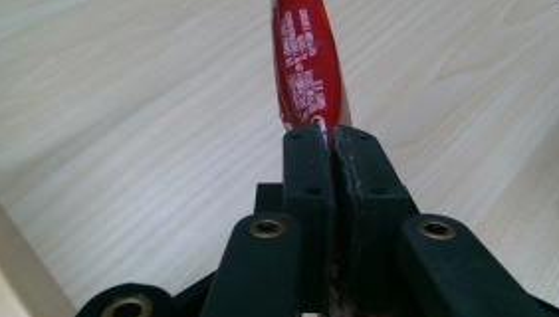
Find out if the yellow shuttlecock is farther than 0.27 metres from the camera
There isn't a yellow shuttlecock in this view.

Point to a red sachet, then give the depth in m.
306,60, 0.130 metres

Which is closer: the spot at pixel 306,30, the spot at pixel 217,100?
the spot at pixel 306,30

Depth reading at the spot at pixel 68,254?
0.203 metres

